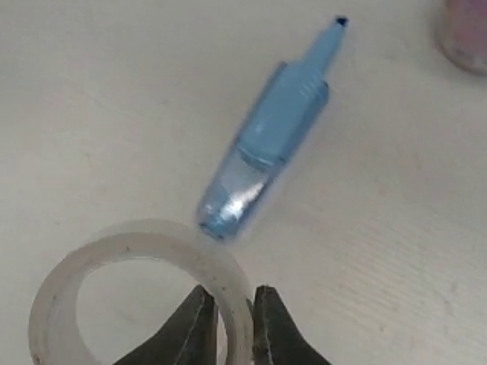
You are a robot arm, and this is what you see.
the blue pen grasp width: 1.0 inches
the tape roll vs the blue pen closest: The tape roll
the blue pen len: 4.6 inches
